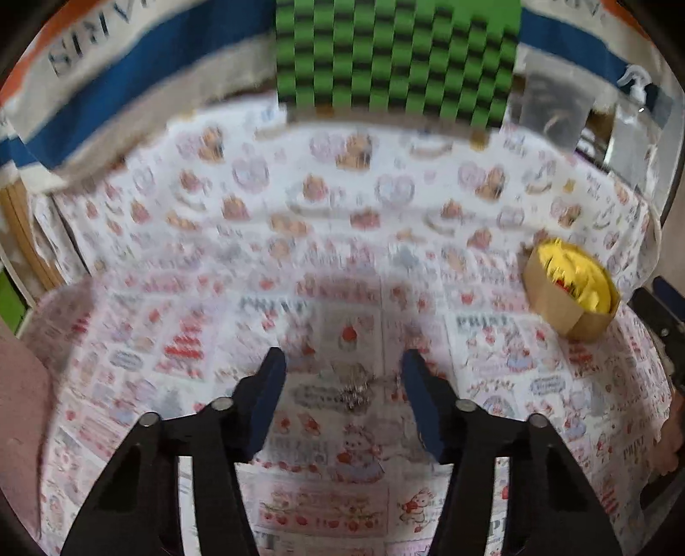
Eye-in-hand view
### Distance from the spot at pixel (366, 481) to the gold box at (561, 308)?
Approximately 22.1 cm.

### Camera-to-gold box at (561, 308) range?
Approximately 18.1 cm.

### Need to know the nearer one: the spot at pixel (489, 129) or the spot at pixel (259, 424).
The spot at pixel (259, 424).

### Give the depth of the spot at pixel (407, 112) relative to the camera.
Approximately 15.8 cm.

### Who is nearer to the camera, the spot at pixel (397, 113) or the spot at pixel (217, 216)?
The spot at pixel (397, 113).

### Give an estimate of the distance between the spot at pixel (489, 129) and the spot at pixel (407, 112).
Approximately 7.0 cm.

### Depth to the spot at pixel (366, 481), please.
Approximately 11.7 cm.

